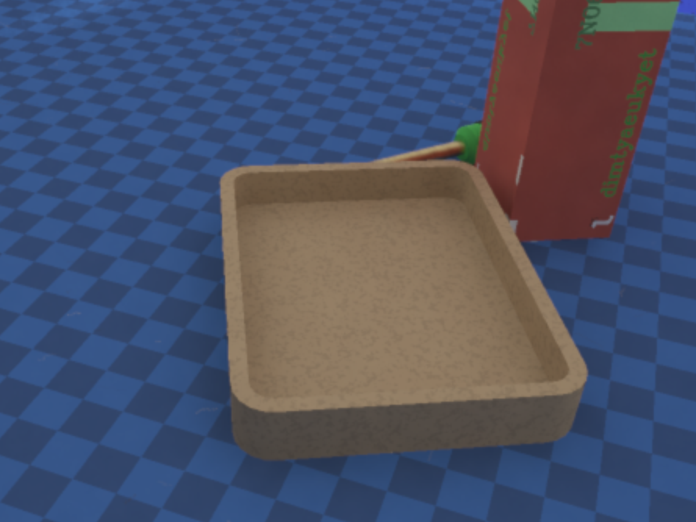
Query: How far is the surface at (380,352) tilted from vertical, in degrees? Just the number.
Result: 90
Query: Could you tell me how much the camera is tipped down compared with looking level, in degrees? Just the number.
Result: 36
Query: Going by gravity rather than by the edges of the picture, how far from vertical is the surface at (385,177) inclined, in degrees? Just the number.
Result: 1
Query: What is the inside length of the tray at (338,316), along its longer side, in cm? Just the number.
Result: 12.6
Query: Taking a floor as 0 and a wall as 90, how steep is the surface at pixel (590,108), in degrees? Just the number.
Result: 90
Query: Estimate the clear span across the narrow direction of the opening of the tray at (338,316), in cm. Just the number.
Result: 9.5
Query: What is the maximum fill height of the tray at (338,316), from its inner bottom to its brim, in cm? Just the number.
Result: 1.5
